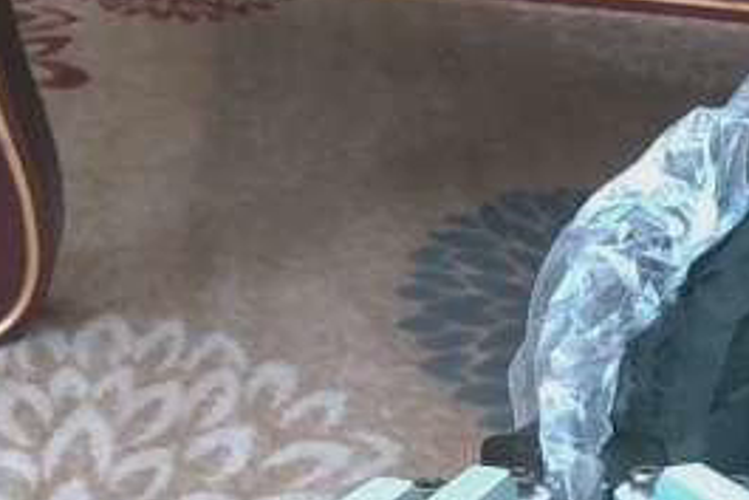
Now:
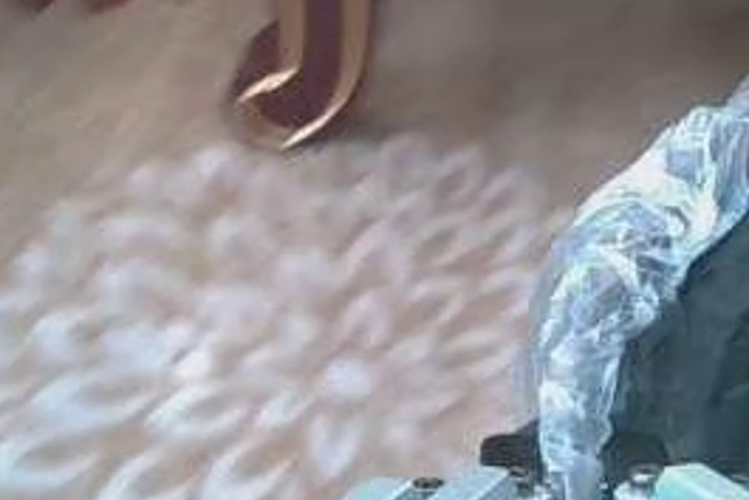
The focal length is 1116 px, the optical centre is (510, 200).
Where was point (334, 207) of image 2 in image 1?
[35, 399]
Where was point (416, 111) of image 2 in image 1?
[115, 291]
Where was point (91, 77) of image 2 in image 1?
out of view
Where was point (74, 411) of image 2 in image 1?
out of view
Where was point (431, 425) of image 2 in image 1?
out of view
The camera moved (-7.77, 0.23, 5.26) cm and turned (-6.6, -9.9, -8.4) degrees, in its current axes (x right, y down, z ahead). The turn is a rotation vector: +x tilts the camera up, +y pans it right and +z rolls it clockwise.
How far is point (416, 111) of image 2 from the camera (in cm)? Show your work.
Match in image 1: (115, 291)
Lens distortion: small
Without the rotation = (115, 291) rotated by (6.6, 9.9, 8.4) degrees = (322, 119)
Shift in x = 322 - 416 = -94 px
Pixels from centre = 322 - 510 = -188 px
Depth = (focal length * move right - pixels from centre * move ahead) / shift = (1116 * (-7.77) - (-188) * 5.26) / (-94) = (-8671.32 - (-988.88)) / (-94) = -7682.44 / (-94) = 81.7 cm
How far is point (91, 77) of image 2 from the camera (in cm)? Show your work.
Match in image 1: out of view, so can't triangulate
Estimated depth ~ 78.0 cm
